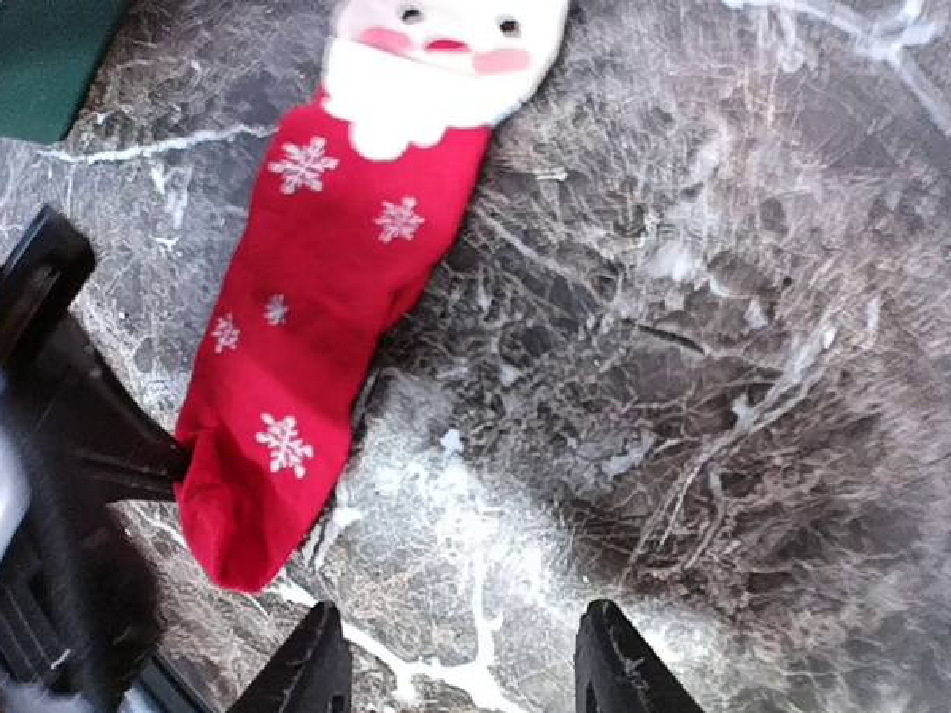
Turning the image 90 degrees counterclockwise, in which half would the green divided tray at (35, 51) land, top or bottom?
Answer: bottom
If you cut the photo in half but wanted to keep the part of the green divided tray at (35, 51), which half would you keep, left or right?
Answer: left
